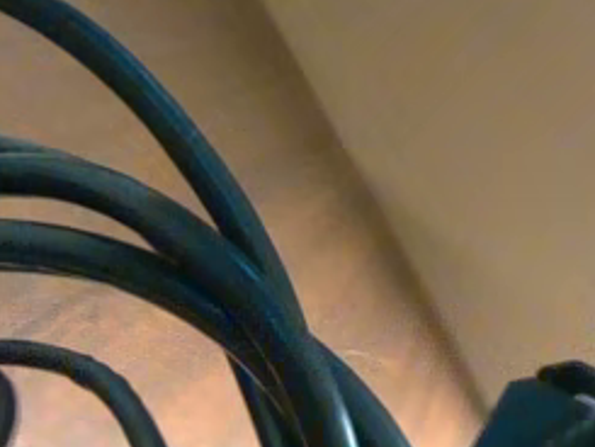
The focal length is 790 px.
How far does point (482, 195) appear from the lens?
2.670ft

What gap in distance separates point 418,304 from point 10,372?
525 millimetres

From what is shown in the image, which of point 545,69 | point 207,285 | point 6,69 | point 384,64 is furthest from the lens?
point 384,64

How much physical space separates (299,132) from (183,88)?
17.8cm

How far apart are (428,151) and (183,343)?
0.43 meters

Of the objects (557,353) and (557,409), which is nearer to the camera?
(557,409)

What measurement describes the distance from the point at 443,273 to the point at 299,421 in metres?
0.78

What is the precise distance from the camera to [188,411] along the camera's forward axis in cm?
44.4

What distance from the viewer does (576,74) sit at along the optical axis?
749 mm

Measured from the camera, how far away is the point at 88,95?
50.7cm

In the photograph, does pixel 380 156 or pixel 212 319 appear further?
pixel 380 156

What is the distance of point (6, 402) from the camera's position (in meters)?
0.35

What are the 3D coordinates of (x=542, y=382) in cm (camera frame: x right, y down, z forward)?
(5.8, 3.8, 18.1)

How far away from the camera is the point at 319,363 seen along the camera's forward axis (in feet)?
0.30

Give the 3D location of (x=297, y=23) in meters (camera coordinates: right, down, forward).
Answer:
(0.001, -0.207, 0.837)

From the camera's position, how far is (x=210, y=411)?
0.46 m

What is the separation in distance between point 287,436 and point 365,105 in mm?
760

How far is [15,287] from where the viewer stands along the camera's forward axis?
385mm

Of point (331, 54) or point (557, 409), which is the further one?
point (331, 54)

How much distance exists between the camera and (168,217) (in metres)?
0.10

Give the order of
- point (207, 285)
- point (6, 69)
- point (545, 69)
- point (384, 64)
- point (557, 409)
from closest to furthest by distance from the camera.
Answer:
1. point (207, 285)
2. point (557, 409)
3. point (6, 69)
4. point (545, 69)
5. point (384, 64)

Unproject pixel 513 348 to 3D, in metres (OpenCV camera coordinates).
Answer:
(0.236, 0.137, 0.842)
